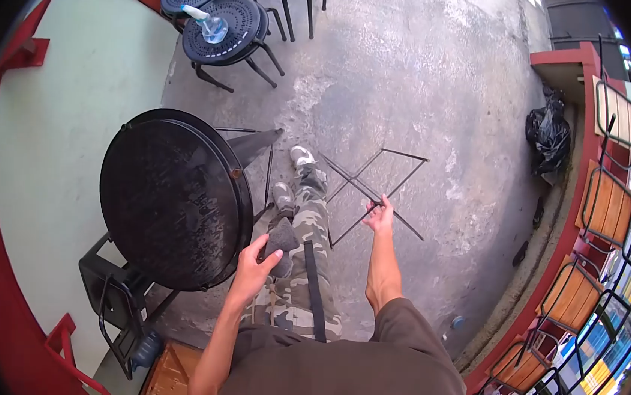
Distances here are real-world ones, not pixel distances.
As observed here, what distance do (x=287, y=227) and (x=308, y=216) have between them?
0.318 meters

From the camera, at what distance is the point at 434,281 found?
1476 mm

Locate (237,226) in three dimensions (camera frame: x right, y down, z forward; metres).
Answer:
(-0.165, 0.058, 0.463)

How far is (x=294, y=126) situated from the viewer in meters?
1.136

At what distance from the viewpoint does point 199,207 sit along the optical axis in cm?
44.1

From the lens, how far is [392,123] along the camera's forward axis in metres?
1.147

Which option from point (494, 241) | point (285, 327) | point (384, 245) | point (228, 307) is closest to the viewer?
point (228, 307)

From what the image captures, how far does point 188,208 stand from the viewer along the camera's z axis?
0.442m

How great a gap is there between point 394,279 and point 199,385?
412 millimetres

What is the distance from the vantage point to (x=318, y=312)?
18.11 inches

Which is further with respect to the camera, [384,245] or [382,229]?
[382,229]

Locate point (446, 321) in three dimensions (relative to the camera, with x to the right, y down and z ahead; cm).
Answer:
(118.3, 108.8, 160.9)

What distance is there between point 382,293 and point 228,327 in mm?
274

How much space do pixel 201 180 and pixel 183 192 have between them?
0.054 metres

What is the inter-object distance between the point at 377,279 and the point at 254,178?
0.927 meters

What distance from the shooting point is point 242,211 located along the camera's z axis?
1.529ft

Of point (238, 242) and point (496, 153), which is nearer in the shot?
point (238, 242)

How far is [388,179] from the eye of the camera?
1.224 m

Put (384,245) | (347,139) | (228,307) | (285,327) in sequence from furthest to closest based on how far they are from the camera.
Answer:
(347,139) > (384,245) > (285,327) > (228,307)

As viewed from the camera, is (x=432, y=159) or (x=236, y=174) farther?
(x=432, y=159)

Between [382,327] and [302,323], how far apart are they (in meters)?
0.198

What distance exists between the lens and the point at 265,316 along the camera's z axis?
0.457 metres

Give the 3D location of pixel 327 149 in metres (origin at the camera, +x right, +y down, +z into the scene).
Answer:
(0.062, -0.246, 1.168)
